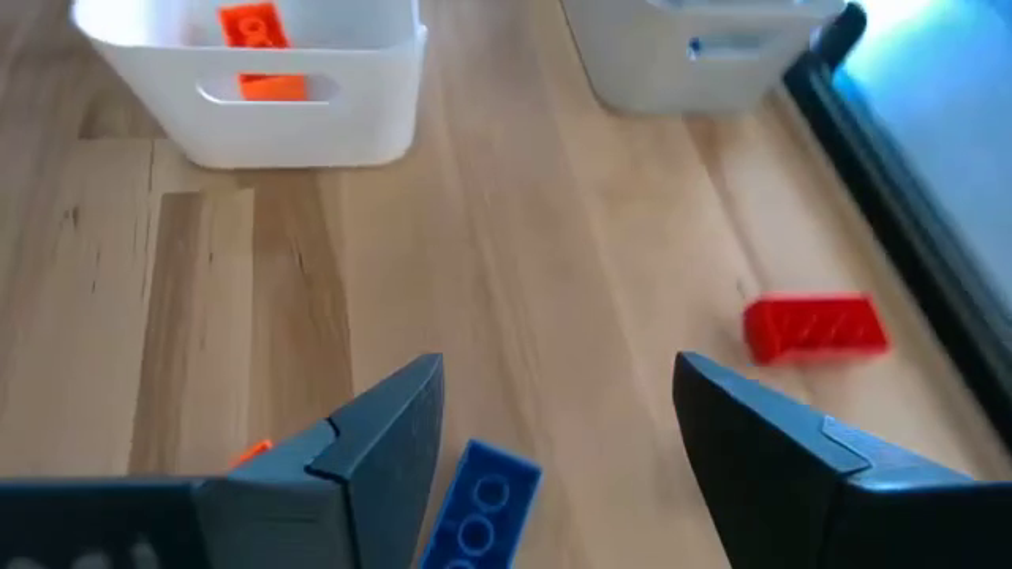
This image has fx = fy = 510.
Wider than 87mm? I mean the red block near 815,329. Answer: No
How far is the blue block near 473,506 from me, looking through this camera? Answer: 197mm
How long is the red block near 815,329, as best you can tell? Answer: 68mm
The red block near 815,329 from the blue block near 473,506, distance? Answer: 187mm
